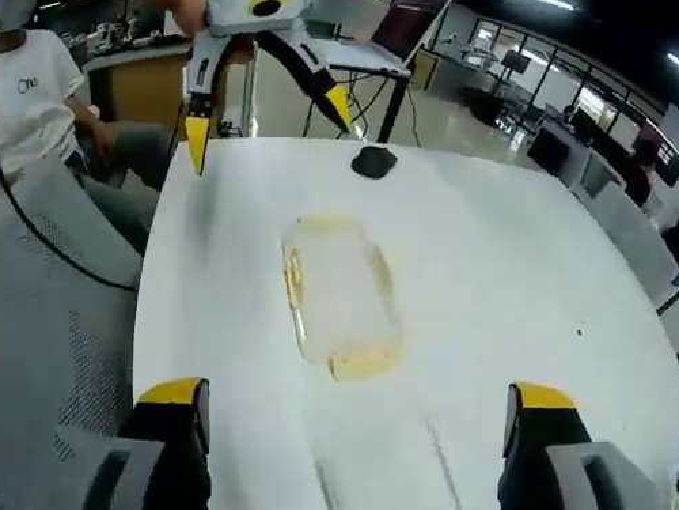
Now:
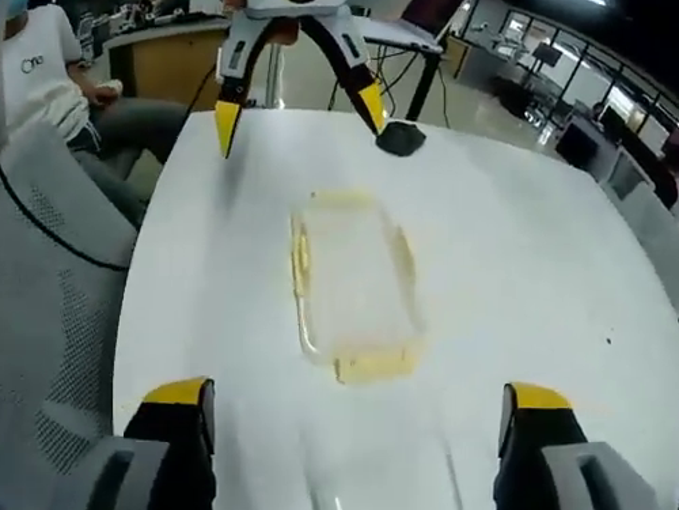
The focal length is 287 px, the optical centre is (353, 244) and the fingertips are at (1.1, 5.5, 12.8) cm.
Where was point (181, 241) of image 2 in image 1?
[182, 262]
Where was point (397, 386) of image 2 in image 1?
[384, 382]
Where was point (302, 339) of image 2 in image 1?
[299, 343]
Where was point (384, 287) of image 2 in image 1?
[367, 297]
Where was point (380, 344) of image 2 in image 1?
[367, 346]
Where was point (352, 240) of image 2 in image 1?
[336, 257]
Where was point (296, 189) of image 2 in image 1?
[279, 214]
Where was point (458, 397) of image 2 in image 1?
[441, 390]
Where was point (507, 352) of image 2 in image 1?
[484, 351]
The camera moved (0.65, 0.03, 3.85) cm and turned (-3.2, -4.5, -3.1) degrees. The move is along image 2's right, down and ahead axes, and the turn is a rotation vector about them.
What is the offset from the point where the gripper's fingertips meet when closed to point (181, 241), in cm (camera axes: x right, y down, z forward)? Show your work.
Same point in image 1: (182, 262)
Lens distortion: large, but it mostly cancels out here
Corrected for the turn = (182, 262) rotated by (3.2, 4.5, 3.1) degrees = (211, 237)
Parallax in x = 211 - 181 = 30 px
Pixels from centre = 211 - 353 = -142 px
Depth = (focal length * move right - pixels from centre * move ahead) / parallax = (287 * 0.65 - (-142) * 3.85) / 30 = (186.55 - (-546.7)) / 30 = 733.25 / 30 = 24.4 cm
Right of the camera: about -16.7 cm
Down from the camera: about -0.3 cm
From the fingertips = (right, down, depth) - fingertips = (-16.7, -0.3, 24.4) - (1.1, 5.5, 12.8) = (-17.8, -5.8, 11.6) cm
Is that point where the fingertips would close? no
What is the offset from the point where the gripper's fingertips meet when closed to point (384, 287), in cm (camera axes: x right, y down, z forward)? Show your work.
Same point in image 1: (367, 297)
Lens distortion: small
Corrected for the turn = (367, 297) rotated by (3.2, 4.5, 3.1) degrees = (387, 282)
Parallax in y = 282 - 287 = -5 px, too small to triangulate
Depth: about 26.8 cm
Right of the camera = (x - centre x) * depth / focal length = (384 - 353) * 26.8 / 287 = 2.9 cm
Down from the camera = (y - centre y) * depth / focal length = (287 - 244) * 26.8 / 287 = 4.0 cm
From the fingertips = (right, down, depth) - fingertips = (2.9, 4.0, 26.8) - (1.1, 5.5, 12.8) = (1.8, -1.5, 14.0) cm
Is that point where the fingertips would close? no
